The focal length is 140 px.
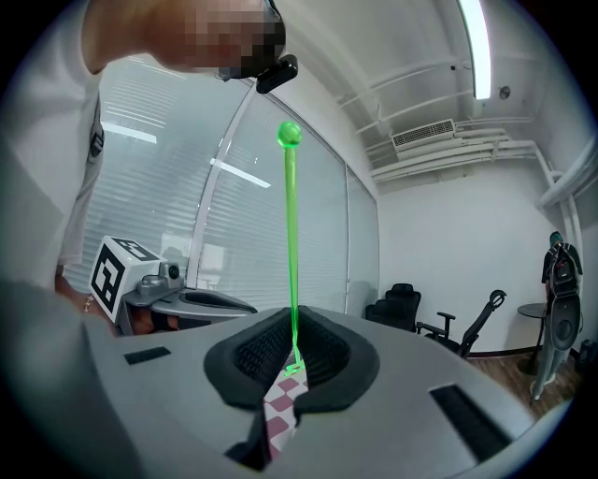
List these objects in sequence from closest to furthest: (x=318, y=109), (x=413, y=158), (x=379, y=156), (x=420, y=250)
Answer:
(x=318, y=109) → (x=413, y=158) → (x=420, y=250) → (x=379, y=156)

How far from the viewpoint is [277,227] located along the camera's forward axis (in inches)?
27.01

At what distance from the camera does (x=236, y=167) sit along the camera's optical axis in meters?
0.557

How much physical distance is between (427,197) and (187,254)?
2.751 metres

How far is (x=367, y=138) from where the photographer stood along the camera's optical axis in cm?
199.2

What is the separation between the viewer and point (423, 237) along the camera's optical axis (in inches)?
64.91

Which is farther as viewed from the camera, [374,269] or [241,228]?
[374,269]

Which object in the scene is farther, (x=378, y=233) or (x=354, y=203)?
(x=378, y=233)

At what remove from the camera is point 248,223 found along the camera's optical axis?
580mm

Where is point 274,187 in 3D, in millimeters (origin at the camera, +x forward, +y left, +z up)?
(695, 125, 256)

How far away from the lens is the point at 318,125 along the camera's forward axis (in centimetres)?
108.7

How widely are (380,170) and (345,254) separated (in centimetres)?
157.1

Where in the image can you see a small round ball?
(290, 135)

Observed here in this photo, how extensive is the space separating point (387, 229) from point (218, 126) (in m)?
2.404

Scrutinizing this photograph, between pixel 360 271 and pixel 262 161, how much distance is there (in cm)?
128.5

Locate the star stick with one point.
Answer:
(291, 234)

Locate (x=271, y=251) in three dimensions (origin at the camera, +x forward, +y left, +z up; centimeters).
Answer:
(65.2, 12.7, -6.4)

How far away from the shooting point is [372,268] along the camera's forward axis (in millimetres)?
1621

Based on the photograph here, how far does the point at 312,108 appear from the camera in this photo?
1.075 metres
